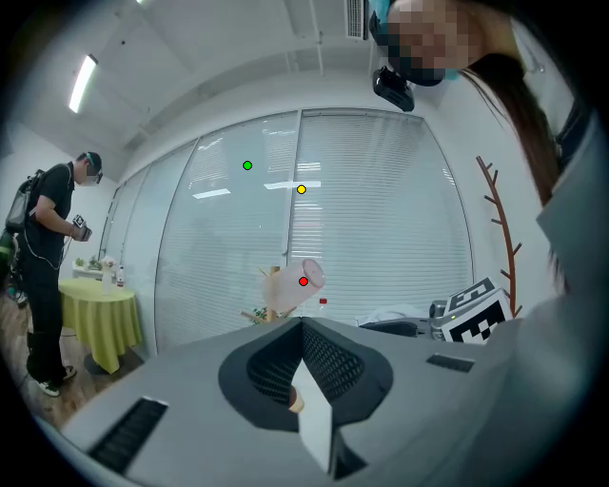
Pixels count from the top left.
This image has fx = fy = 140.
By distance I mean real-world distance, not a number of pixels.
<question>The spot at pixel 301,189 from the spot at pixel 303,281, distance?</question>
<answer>About 0.664 meters.</answer>
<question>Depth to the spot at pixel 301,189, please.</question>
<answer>About 0.769 meters.</answer>
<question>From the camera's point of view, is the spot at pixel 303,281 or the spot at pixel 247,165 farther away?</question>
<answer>The spot at pixel 247,165.</answer>
